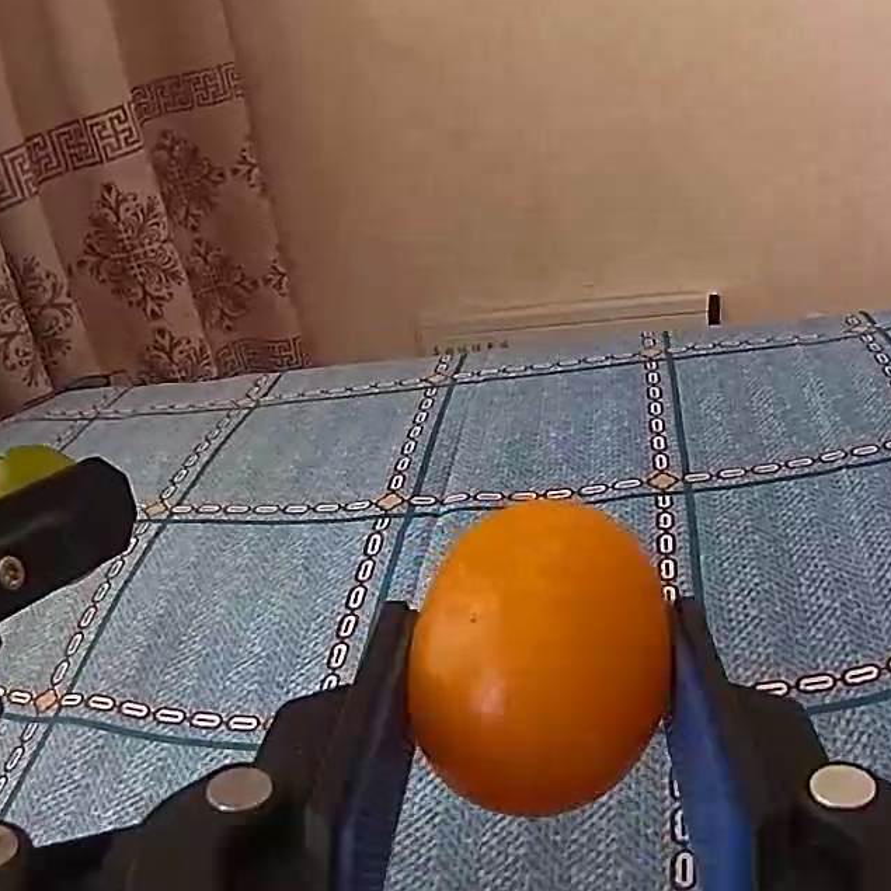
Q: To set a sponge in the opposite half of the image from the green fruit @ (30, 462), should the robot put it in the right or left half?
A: right
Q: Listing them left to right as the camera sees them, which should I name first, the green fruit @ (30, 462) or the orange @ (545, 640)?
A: the green fruit
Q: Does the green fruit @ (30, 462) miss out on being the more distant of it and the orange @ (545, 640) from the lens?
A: no
